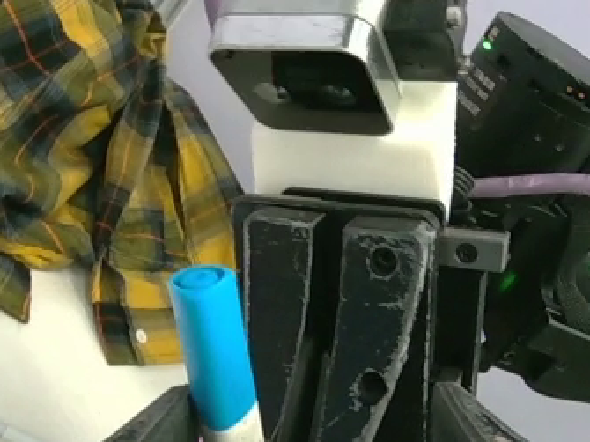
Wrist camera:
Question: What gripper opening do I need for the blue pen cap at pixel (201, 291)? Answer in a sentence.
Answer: Edge to edge, the blue pen cap at pixel (201, 291) spans 0.5 inches.

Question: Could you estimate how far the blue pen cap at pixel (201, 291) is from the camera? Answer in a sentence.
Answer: The blue pen cap at pixel (201, 291) appears at a camera distance of 4.8 inches.

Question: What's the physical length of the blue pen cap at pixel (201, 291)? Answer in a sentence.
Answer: The estimated length of the blue pen cap at pixel (201, 291) is 1.3 inches.

